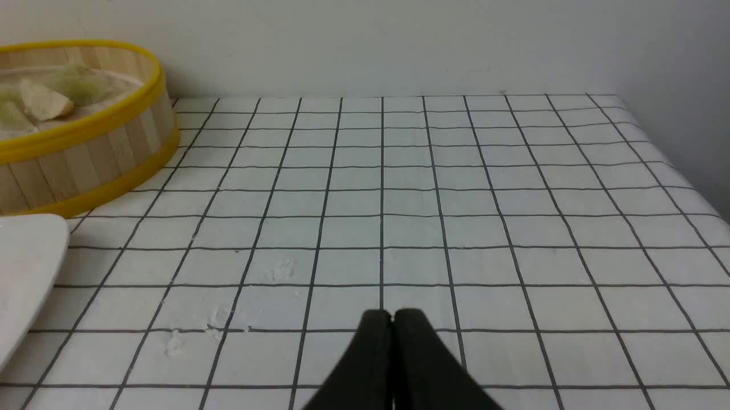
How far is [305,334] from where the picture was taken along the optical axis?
311 millimetres

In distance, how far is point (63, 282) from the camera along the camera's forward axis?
0.364 meters

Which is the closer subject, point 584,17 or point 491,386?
point 491,386

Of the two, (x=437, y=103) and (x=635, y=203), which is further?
(x=437, y=103)

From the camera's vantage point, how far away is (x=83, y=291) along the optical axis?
1.162 ft

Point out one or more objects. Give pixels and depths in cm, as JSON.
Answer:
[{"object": "basket", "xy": [97, 154], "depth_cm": 41.8}]

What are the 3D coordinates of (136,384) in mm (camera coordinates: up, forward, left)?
(-96, 292, 134)

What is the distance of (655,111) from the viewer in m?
0.606

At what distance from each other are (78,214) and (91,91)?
160 millimetres

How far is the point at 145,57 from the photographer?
50.5 centimetres

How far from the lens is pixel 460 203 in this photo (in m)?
0.396

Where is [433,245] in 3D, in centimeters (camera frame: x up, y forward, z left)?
(-2.2, 36.1, -4.0)

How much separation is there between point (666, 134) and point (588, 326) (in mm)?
430

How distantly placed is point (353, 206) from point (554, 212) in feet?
0.492

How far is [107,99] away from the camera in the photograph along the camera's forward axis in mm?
512

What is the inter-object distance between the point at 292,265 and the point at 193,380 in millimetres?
99

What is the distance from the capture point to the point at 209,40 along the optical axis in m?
0.558

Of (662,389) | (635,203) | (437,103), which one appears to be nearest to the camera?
(662,389)
